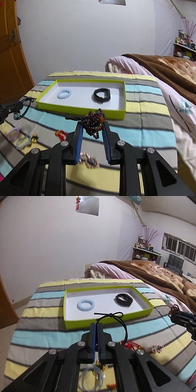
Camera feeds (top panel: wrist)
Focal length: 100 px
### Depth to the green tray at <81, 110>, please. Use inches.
9.8 in

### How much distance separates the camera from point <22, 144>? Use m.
0.184 m

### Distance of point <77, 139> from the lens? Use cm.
8.2 cm

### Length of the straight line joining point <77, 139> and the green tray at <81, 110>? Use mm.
169 mm

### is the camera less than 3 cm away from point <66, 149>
No

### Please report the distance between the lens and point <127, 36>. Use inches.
48.8 in

